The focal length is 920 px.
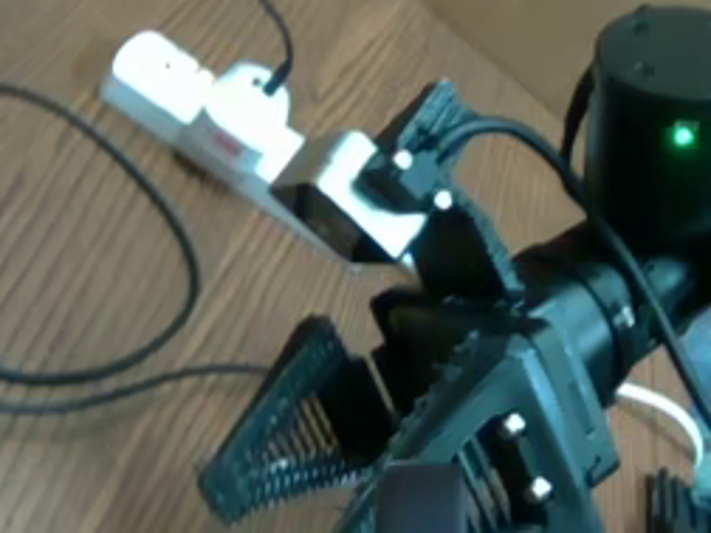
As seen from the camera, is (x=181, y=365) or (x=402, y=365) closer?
(x=402, y=365)

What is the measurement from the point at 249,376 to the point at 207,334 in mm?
34

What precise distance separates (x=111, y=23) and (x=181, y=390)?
27.2 centimetres

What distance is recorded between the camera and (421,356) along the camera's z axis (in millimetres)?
317

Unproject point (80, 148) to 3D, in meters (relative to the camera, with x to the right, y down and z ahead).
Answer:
(-0.159, -0.069, 0.549)

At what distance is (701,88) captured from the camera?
0.907ft

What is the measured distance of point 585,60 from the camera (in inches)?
36.19

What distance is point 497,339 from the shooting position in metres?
0.256

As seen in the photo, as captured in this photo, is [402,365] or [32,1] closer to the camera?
[402,365]

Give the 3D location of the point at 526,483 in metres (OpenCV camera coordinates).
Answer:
(0.048, 0.061, 0.255)

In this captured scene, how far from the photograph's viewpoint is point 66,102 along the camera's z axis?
1.843 ft

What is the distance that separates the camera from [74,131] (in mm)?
554

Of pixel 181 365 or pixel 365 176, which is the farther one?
pixel 181 365

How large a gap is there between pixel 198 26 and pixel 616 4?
42.4 cm

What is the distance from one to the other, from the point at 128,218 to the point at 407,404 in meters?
0.261

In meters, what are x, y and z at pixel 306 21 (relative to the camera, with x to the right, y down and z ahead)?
(-0.040, -0.205, 0.776)

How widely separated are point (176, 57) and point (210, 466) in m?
0.351

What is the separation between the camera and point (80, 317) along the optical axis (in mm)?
484

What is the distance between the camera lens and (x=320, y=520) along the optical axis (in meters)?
0.498

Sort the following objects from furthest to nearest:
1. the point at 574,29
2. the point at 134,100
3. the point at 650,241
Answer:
the point at 574,29, the point at 134,100, the point at 650,241

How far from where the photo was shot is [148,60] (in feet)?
1.924

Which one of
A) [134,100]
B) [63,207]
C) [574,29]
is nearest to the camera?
[63,207]

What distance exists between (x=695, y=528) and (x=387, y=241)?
48.3cm
